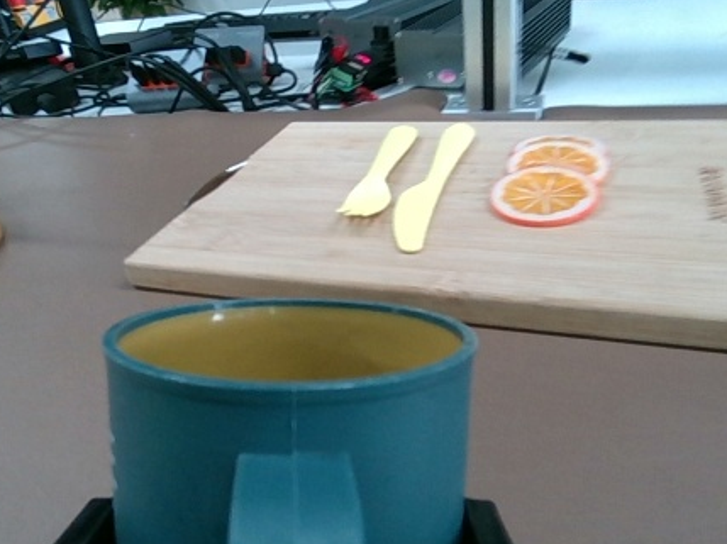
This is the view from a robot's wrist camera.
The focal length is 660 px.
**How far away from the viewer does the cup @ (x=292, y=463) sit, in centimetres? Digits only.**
11

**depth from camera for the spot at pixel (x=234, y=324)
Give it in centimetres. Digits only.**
17

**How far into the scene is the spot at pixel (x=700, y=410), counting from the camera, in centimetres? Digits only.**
25

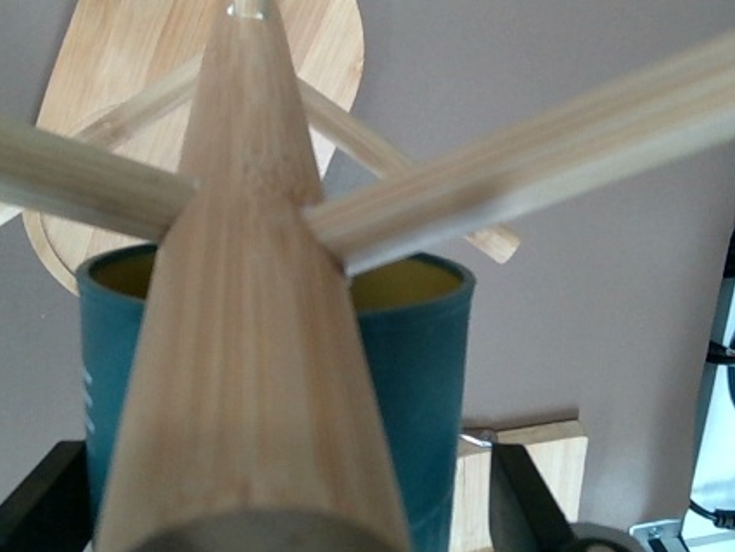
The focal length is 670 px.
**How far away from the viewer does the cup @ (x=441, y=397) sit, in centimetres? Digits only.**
12

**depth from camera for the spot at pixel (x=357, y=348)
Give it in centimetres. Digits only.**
9

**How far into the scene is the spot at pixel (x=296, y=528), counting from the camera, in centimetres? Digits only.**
7

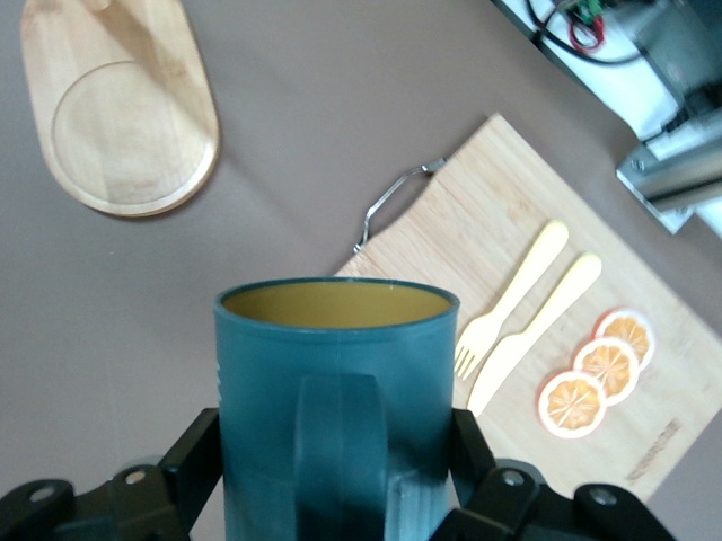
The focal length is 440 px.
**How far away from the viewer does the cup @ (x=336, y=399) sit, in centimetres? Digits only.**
10

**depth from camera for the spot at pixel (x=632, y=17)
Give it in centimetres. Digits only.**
43

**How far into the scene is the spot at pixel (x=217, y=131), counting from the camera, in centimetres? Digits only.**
36

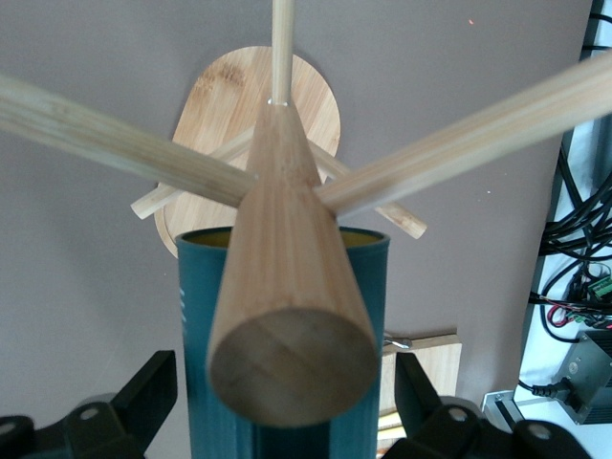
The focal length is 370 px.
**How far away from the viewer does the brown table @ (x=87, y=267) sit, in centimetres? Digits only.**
37

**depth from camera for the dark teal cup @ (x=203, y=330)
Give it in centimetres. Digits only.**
11

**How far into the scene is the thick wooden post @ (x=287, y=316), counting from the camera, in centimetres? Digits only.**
5

